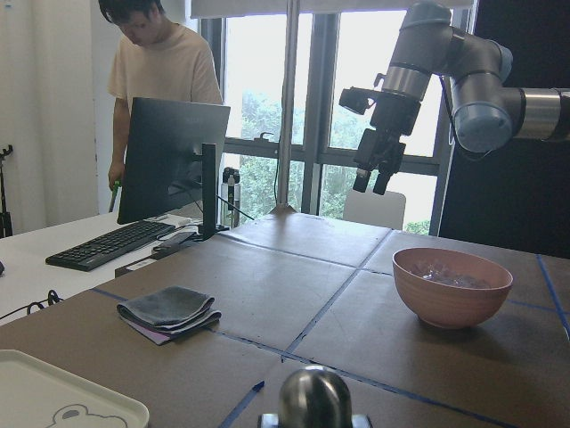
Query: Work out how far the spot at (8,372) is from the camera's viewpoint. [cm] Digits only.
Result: 51.6
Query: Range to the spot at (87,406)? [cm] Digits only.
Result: 46.8
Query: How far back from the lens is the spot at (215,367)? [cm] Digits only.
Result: 55.7
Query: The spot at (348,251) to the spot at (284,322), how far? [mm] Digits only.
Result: 427
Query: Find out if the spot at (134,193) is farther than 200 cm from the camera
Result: no
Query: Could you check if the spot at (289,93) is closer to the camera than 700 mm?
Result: no
